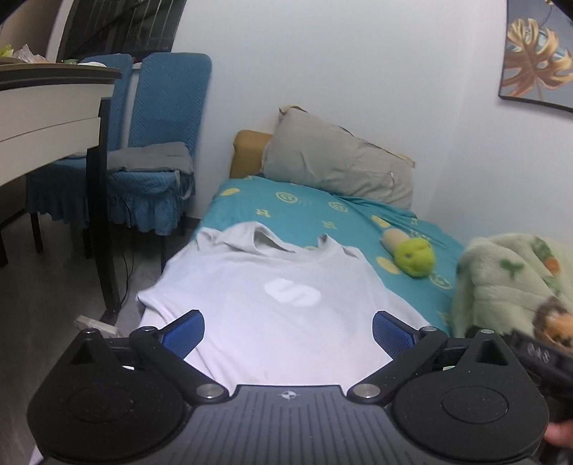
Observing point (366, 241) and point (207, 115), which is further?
point (207, 115)

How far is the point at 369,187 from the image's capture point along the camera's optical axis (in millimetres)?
1076

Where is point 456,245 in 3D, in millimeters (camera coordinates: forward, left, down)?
(1009, -736, -16)

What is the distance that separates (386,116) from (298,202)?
2.385ft

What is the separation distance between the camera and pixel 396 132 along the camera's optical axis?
1203mm

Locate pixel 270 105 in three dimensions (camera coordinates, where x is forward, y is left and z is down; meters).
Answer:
(1.117, 0.085, -0.674)

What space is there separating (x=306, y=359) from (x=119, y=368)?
296 millimetres

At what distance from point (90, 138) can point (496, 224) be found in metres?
1.467

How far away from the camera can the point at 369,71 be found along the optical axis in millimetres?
1047

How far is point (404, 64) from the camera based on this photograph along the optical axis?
1.025 meters

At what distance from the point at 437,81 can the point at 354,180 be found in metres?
0.810

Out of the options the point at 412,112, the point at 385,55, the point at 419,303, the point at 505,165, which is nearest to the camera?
the point at 419,303

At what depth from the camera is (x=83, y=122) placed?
0.415m

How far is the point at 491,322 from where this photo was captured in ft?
1.117

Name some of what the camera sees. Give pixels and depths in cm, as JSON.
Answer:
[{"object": "teal bed", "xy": [308, 211], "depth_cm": 86.8}, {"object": "white T-shirt", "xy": [272, 315], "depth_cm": 38.9}]

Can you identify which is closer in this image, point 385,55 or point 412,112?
point 385,55

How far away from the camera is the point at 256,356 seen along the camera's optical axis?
32.5 centimetres

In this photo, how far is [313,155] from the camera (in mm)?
1046
